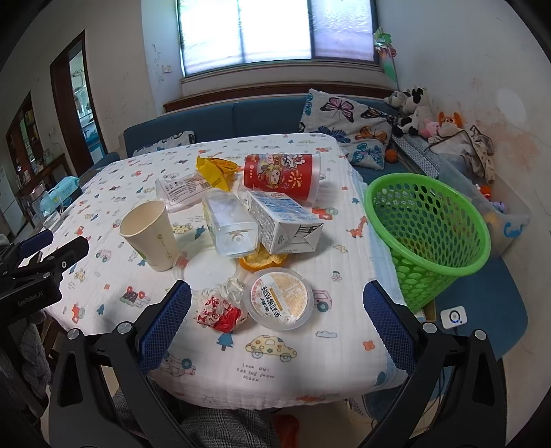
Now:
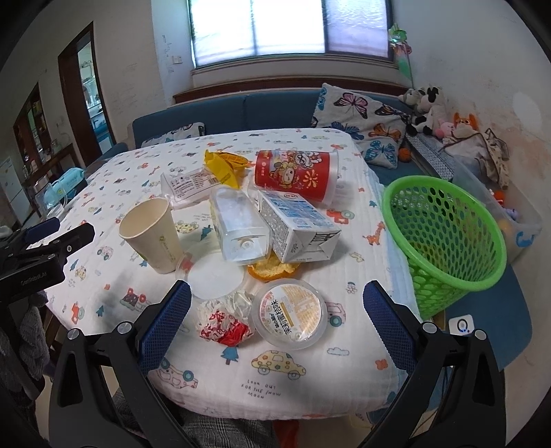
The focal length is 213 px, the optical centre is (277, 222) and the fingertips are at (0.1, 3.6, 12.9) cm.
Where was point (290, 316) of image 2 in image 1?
[279, 300]
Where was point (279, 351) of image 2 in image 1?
[270, 335]
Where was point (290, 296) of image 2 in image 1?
[278, 282]
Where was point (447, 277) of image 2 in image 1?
[431, 264]
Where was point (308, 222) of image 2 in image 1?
[292, 216]
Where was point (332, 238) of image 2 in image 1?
[315, 230]
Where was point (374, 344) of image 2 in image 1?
[361, 328]
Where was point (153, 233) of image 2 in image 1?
[151, 232]
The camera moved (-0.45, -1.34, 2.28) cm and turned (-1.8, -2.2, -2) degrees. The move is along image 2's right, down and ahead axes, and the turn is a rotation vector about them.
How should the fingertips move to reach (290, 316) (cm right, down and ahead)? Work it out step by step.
Match in image 1: (279, 300)
Lens distortion: too large to triangulate
Depth ≈ 17.7 cm
Right of the camera ≈ 1.1 cm
Down from the camera ≈ 8.4 cm
Offset = (right, down, depth) - fingertips = (1.1, 8.4, 17.7) - (0.1, 3.6, 12.9) = (1.0, 4.8, 4.8) cm
If I closed now, would that point be between the fingertips? no
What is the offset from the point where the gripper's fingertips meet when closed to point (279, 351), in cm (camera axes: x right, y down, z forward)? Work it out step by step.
Match in image 1: (270, 335)
Lens distortion: too large to triangulate
Depth ≈ 17.7 cm
Right of the camera ≈ 0.2 cm
Down from the camera ≈ 12.3 cm
Offset = (right, down, depth) - fingertips = (0.2, 12.3, 17.7) - (0.1, 3.6, 12.9) = (0.1, 8.7, 4.8) cm
If I closed now, would that point be between the fingertips? no
